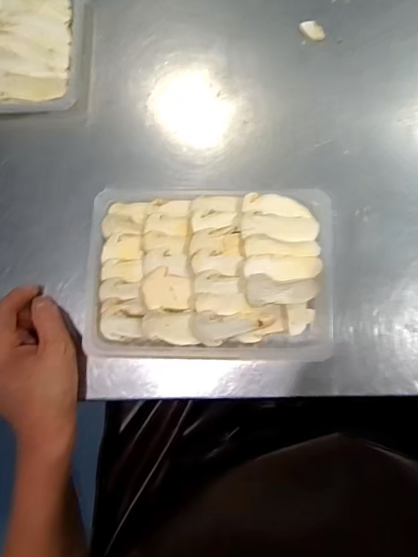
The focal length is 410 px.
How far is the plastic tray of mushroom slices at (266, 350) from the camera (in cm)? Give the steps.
Endpoints: (86, 274), (335, 274)
Actual span ≈ 22.0 cm
Span in the image = 335 - 86 = 249 px
Distance from the camera = focal length · actual span / span in the image = 410 · 22.0 / 249 = 36.2 cm
